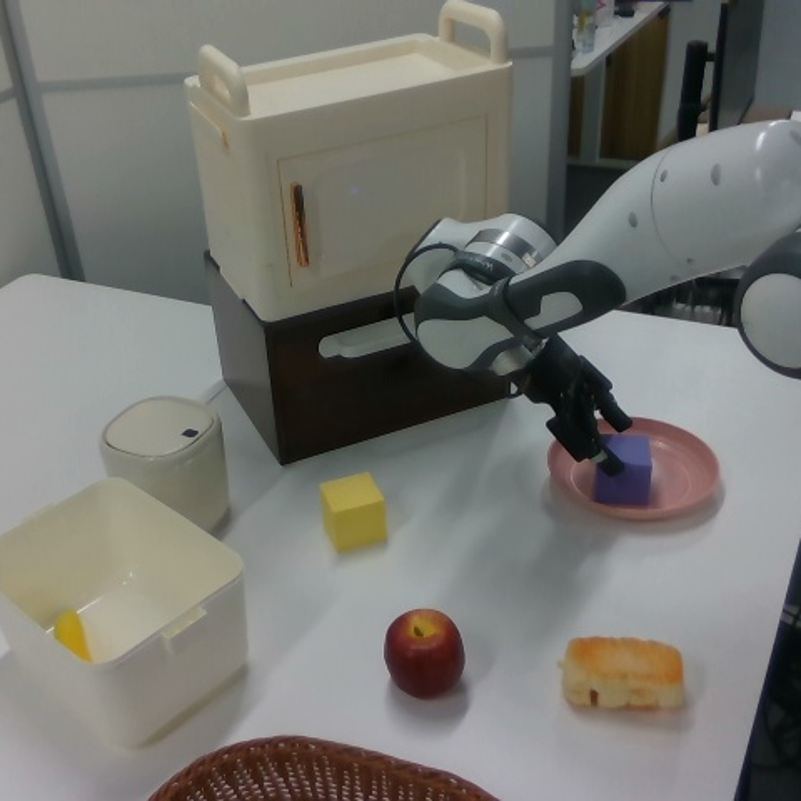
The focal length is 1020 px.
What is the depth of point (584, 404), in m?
1.15
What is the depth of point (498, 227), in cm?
104.4
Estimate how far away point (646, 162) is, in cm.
84.1
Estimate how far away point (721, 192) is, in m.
0.76
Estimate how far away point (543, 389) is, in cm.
114.6
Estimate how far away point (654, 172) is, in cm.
81.7
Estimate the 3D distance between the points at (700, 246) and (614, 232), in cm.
7.4
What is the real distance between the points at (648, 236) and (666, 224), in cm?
2.1
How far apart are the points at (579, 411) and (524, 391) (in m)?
0.07
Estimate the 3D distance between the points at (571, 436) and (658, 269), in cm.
32.4
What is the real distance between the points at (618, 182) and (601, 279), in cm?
8.5
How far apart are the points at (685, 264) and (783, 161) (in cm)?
11.4
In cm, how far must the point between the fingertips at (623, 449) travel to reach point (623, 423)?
4.4
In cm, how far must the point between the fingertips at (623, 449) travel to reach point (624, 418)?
4.6
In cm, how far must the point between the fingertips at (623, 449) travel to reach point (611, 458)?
5.5
